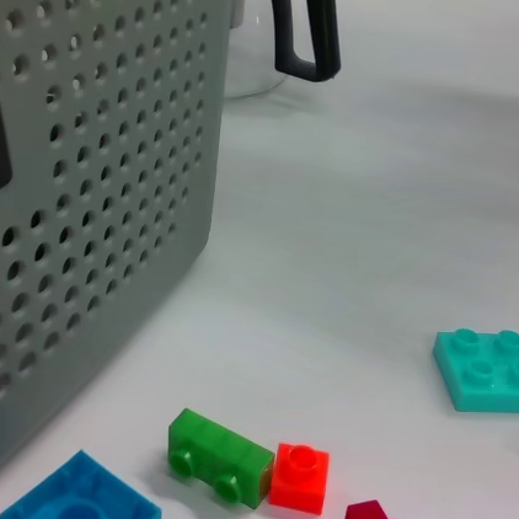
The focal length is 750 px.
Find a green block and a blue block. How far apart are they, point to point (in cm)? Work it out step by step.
Green block: pixel (207, 451), depth ≈ 21.9 cm
Blue block: pixel (491, 372), depth ≈ 25.8 cm
Difference in the image plane ≈ 9.8 cm
Depth difference = 25.8 − 21.9 = 3.9 cm
Distance = √(difference in the image plane² + depth difference²) = √(9.8² + 3.9²) = 10.5 cm
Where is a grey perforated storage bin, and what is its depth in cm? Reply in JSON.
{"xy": [28, 80], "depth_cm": 17.7}
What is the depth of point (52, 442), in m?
0.237
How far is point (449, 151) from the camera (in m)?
0.431
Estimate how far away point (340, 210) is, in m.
0.369
